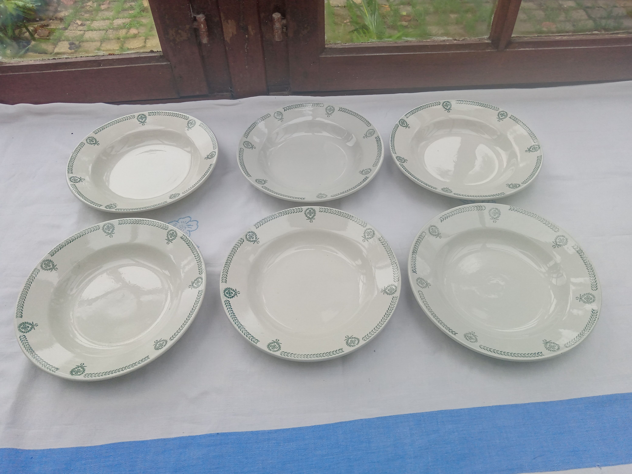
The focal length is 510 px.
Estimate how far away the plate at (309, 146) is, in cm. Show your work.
Edge pixels: (236, 152), (383, 151)
Actual size ~ 23.6 cm
Apparent size = sqrt((383 - 236)**2 + (152 - 151)**2) = 147 px
Distance = focal length * actual size / apparent size = 510 * 23.6 / 147 = 81.9 cm
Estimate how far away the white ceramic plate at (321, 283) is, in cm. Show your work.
Edge pixels: (220, 283), (400, 283)
Actual size ~ 23.5 cm
Apparent size = 400 - 220 = 180 px
Distance = focal length * actual size / apparent size = 510 * 23.5 / 180 = 66.6 cm
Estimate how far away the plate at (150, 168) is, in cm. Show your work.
Edge pixels: (66, 180), (217, 142)
Actual size ~ 24.8 cm
Apparent size = sqrt((217 - 66)**2 + (180 - 142)**2) = 156 px
Distance = focal length * actual size / apparent size = 510 * 24.8 / 156 = 81.1 cm
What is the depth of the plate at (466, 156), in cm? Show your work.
Edge pixels: (390, 149), (542, 149)
Actual size ~ 24.2 cm
Apparent size = 542 - 390 = 152 px
Distance = focal length * actual size / apparent size = 510 * 24.2 / 152 = 81.2 cm
